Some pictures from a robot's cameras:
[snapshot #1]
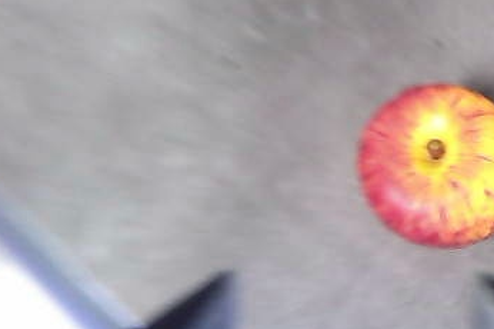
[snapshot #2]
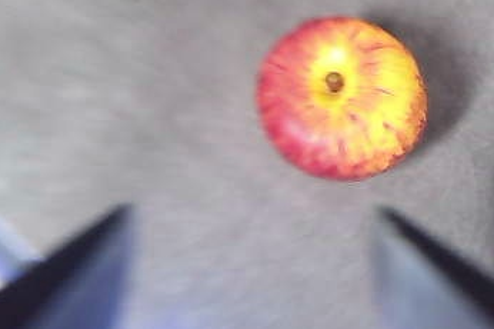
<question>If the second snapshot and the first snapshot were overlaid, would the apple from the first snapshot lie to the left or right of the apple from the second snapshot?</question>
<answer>Right.</answer>
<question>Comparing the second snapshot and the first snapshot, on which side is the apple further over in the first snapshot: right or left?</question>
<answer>Right.</answer>
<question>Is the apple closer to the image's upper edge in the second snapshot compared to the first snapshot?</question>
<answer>Yes.</answer>
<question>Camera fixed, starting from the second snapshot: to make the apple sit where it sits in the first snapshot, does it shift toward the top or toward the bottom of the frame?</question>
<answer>Toward the bottom.</answer>
